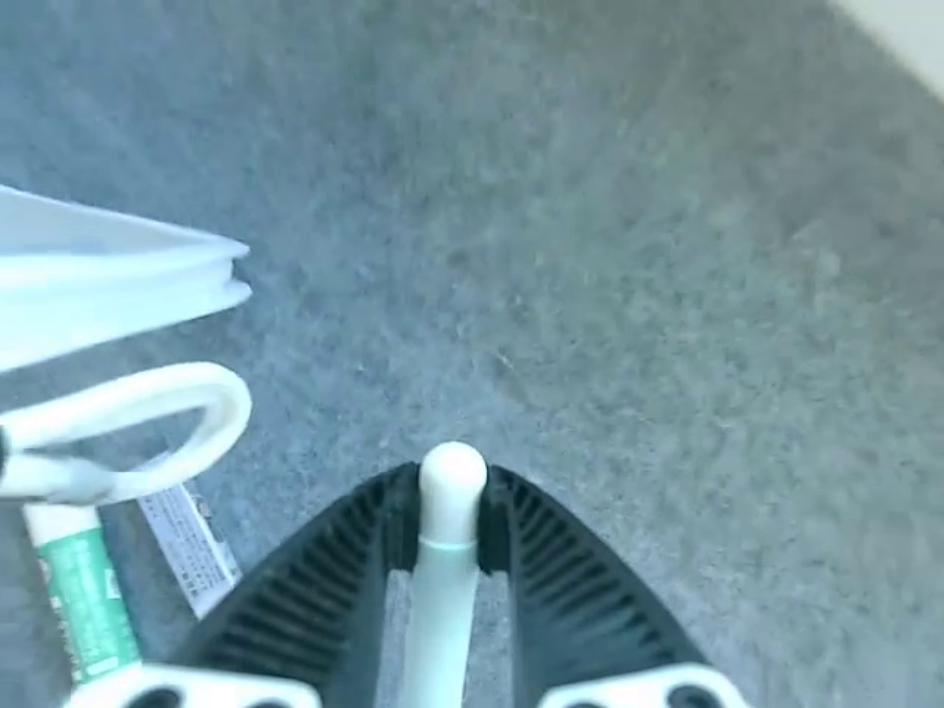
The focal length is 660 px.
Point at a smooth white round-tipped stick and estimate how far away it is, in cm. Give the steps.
Pixel: (453, 471)
Edges: (413, 573), (477, 578)
Size in pixels = √((477 − 413)² + (578 − 573)²) = 64 px
Actual size ≈ 1.2 cm
Depth = focal length × actual size / size in pixels = 660 × 1.2 / 64 = 12.4 cm
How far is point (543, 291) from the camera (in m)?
0.269
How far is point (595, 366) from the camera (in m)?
0.266
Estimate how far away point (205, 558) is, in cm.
22.6
